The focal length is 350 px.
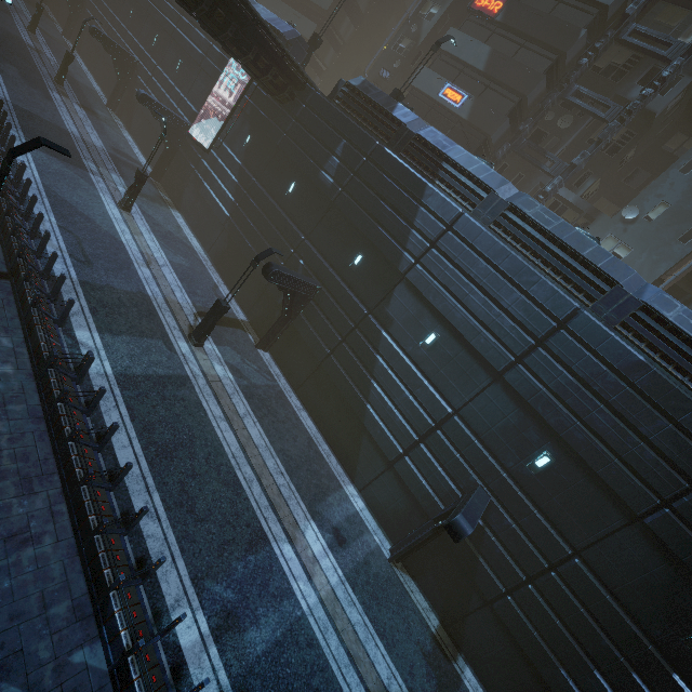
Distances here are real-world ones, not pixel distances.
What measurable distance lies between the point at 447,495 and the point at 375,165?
51.1 feet

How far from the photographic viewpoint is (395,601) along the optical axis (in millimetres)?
12922

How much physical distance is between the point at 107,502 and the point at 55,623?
2337 millimetres

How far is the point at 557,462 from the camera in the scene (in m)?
12.3

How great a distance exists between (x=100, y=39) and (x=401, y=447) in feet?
127

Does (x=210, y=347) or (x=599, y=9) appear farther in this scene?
(x=599, y=9)

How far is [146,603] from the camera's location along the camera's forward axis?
25.6 ft

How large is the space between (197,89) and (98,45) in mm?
19896

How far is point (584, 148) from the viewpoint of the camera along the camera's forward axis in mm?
24750

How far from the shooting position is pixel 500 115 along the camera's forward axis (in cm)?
2356

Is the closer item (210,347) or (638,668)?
(638,668)

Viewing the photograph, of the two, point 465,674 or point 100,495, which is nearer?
point 100,495

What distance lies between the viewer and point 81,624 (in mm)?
6910

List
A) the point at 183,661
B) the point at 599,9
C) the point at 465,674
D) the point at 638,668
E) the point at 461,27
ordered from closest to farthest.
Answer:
the point at 183,661, the point at 638,668, the point at 465,674, the point at 599,9, the point at 461,27

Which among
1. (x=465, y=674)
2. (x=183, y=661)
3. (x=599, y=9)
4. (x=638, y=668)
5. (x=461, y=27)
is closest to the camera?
(x=183, y=661)

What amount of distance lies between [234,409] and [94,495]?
6.84 meters

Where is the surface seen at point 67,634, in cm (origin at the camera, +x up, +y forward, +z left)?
(-557, 669, 538)

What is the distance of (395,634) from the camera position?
11883 millimetres

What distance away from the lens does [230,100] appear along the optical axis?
2359 centimetres

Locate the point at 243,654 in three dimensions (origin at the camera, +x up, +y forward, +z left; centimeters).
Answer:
(-752, 843, 249)

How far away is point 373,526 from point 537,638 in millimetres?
6691

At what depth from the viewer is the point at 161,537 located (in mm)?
9031

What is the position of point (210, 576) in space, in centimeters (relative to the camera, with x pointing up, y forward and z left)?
(-611, 916, 359)
